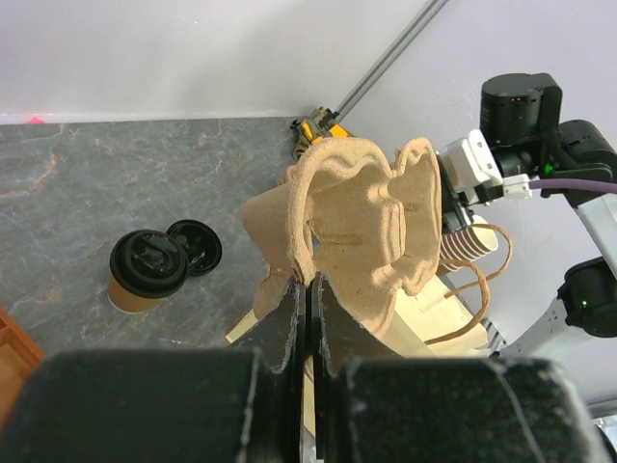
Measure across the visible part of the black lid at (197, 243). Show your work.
Physical span ~ 8.6 cm
Opposite edges: (184, 220), (211, 269)
Span in pixels = sqrt((211 - 184)**2 + (269 - 220)**2) = 56 px
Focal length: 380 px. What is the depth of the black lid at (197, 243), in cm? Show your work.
Distance from the camera = focal length * physical span / span in pixels = 380 * 8.6 / 56 = 58.4 cm
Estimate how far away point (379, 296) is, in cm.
20.2
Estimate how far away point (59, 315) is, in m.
0.44
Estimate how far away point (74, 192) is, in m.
0.53
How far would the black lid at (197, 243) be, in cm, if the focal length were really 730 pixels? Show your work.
Distance from the camera = focal length * physical span / span in pixels = 730 * 8.6 / 56 = 112.1 cm
